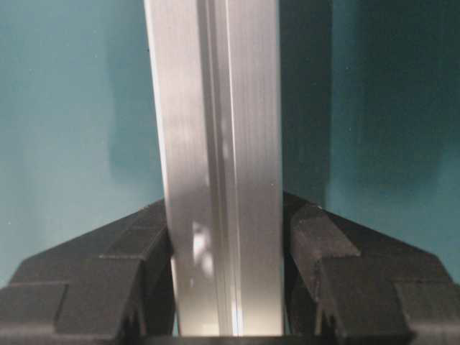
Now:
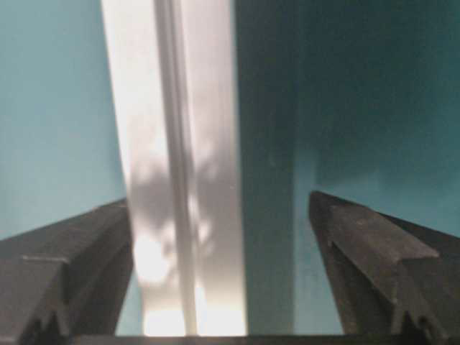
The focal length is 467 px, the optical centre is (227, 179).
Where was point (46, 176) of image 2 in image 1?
[63, 166]
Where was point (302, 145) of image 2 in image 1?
[341, 133]
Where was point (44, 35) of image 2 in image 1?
[59, 13]
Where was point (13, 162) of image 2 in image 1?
[28, 152]
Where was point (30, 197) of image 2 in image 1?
[46, 189]
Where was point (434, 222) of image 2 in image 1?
out of view
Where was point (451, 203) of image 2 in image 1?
out of view
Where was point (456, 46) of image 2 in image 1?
out of view
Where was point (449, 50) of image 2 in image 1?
out of view
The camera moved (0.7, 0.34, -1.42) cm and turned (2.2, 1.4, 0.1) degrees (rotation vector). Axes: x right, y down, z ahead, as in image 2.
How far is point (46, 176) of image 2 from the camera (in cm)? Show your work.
Same point in image 1: (63, 166)
Lens distortion: small
Corrected for the turn = (63, 166) rotated by (-2.2, -1.4, -0.1) degrees = (50, 184)
Parallax in y = 184 - 176 = 8 px, too small to triangulate
Depth ≈ 18.6 cm
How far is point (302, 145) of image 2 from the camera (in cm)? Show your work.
Same point in image 1: (341, 133)
Lens distortion: small
Corrected for the turn = (341, 133) rotated by (-2.2, -1.4, -0.1) degrees = (329, 151)
Parallax in x = 329 - 302 = 27 px
Pixels from centre = 329 - 227 = 102 px
Depth = (focal length · move right - pixels from centre · move ahead) / parallax = (467 · 0.7 - 102 · (-1.42)) / 27 = (326.9 - (-144.84)) / 27 = 471.74 / 27 = 17.5 cm
